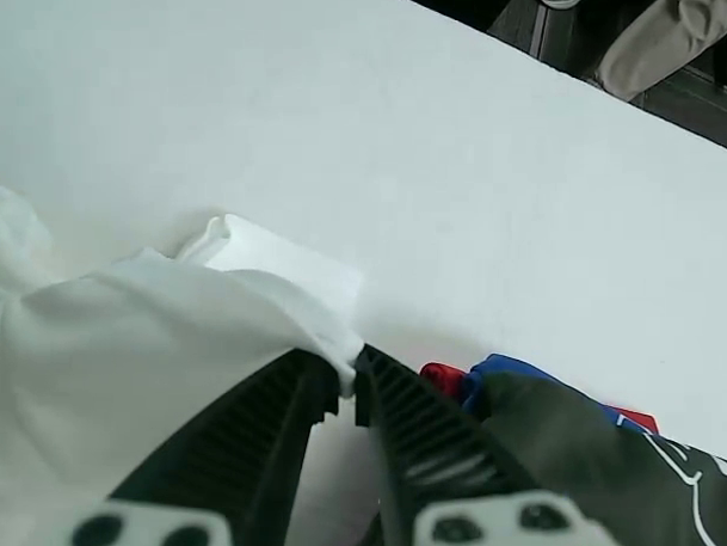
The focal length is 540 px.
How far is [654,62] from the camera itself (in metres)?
1.084

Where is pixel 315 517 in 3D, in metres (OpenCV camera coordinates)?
(-0.021, 0.107, 0.235)

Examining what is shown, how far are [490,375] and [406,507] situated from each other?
129 mm

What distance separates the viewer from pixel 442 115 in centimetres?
32.2

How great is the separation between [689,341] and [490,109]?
18.1 centimetres

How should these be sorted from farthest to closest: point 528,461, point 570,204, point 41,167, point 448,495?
point 570,204 > point 41,167 > point 528,461 > point 448,495

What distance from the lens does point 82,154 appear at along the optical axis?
0.862 feet

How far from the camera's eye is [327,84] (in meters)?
0.310

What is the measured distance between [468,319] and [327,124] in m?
0.132

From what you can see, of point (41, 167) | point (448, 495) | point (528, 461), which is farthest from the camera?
point (41, 167)

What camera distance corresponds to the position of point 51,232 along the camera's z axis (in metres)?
0.248

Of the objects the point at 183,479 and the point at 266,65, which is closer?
the point at 183,479

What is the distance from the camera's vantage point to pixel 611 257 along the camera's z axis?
0.318m

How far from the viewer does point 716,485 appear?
0.223 meters

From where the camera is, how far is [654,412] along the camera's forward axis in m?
0.292

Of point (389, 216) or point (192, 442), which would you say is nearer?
point (192, 442)

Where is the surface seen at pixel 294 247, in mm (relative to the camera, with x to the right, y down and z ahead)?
(-35, -13, 274)

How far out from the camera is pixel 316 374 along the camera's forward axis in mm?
125

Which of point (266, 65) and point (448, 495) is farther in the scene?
point (266, 65)

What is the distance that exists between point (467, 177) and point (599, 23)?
1.317 meters

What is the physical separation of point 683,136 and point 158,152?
0.334 m

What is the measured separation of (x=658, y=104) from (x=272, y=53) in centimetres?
132.3

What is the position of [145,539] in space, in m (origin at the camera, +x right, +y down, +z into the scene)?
(-0.029, 0.035, 0.072)
